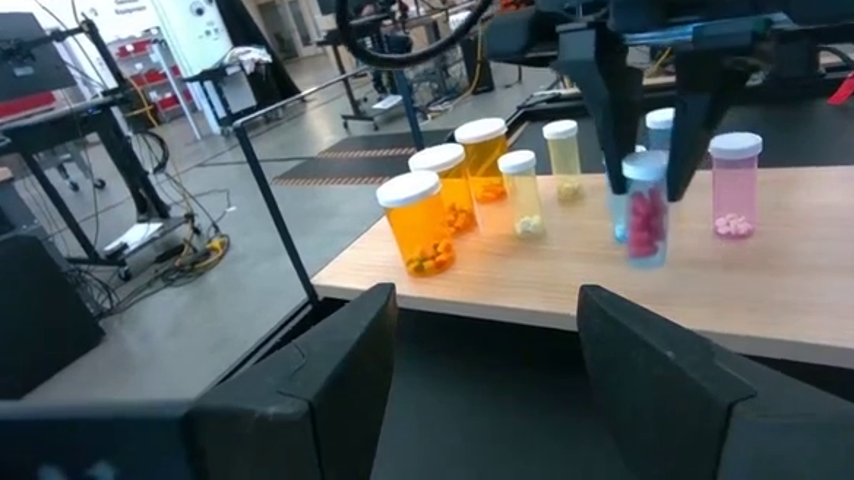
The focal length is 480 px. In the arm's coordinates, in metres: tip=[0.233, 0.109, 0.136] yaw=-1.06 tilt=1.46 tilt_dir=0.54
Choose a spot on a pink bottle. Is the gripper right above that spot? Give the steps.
Pink bottle: pixel (645, 212)
Going straight down, the gripper lands: below the image
Error right in the image: about 0.084 m
Error up in the image: about 0.142 m
Image right, in the arm's axes = (cos(yaw), sin(yaw)) = (cos(-1.06), sin(-1.06)) = (0.489, -0.872)
Image up, in the arm's axes = (-sin(yaw), cos(yaw)) = (0.872, 0.489)
Move = error right * image right + error up * image up = 0.084 * (0.489, -0.872) + 0.142 * (0.872, 0.489) = (0.165, -0.004) m
New position = tip + move = (0.233, 0.109) + (0.165, -0.004) = (0.398, 0.105) m
Distance to move = sqrt(0.165^2 + (-0.004)^2) = 0.165 m
Lined up (within 0.02 m)? 0.165 >= 0.02, so no
